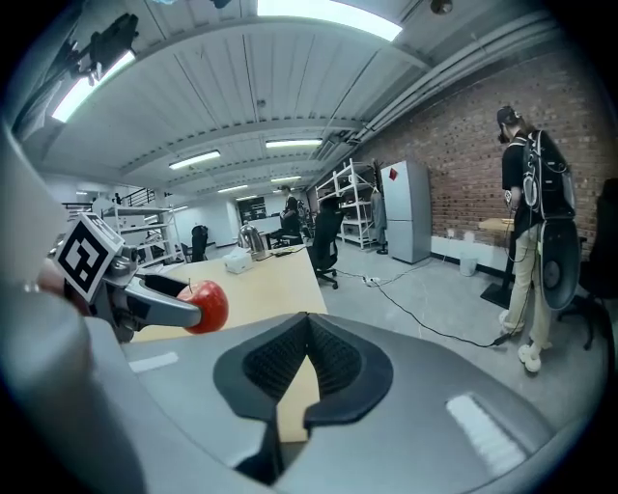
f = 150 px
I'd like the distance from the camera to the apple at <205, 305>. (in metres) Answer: 0.15 meters.
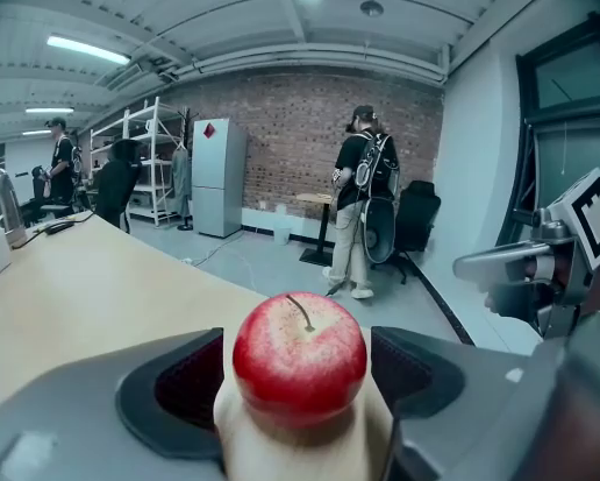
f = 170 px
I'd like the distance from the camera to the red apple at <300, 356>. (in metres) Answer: 0.06 meters.
